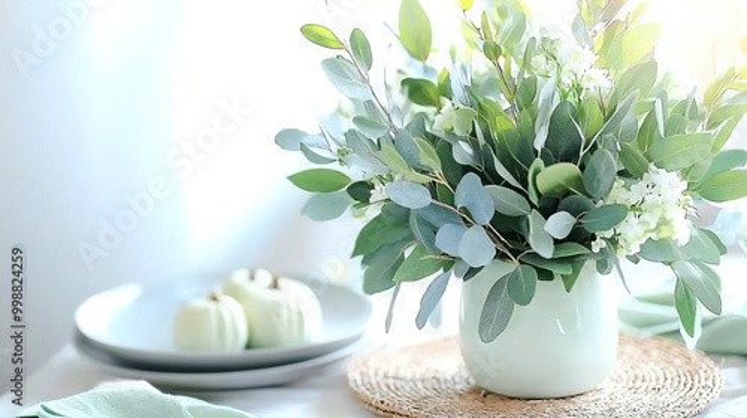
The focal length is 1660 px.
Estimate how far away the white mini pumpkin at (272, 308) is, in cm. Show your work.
Endpoints: (223, 292), (314, 292)
True span ~ 8.9 cm
Span in the image = 314 - 223 = 91 px
Distance = focal length * true span / span in the image = 1660 * 8.9 / 91 = 162.4 cm
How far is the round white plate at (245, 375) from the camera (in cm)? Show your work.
Endpoints: (74, 344), (368, 344)
True span ~ 27.2 cm
Span in the image = 368 - 74 = 294 px
Distance = focal length * true span / span in the image = 1660 * 27.2 / 294 = 153.6 cm
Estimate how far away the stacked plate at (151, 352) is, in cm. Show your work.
Endpoints: (74, 324), (369, 324)
True span ~ 28.5 cm
Span in the image = 369 - 74 = 295 px
Distance = focal length * true span / span in the image = 1660 * 28.5 / 295 = 160.4 cm
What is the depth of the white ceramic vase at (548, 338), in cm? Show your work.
Endpoints: (458, 332), (619, 331)
True span ~ 13.8 cm
Span in the image = sqrt((619 - 458)**2 + (332 - 331)**2) = 161 px
Distance = focal length * true span / span in the image = 1660 * 13.8 / 161 = 142.3 cm
